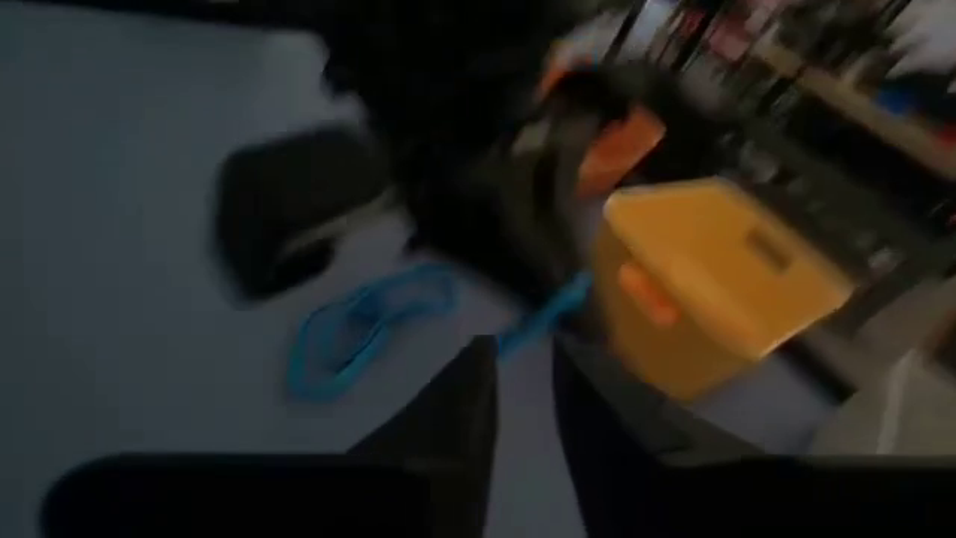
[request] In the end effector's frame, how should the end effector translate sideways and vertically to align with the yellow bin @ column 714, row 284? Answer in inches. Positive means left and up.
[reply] -8.2, -4.5
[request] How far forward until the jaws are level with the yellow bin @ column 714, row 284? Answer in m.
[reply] 0.324
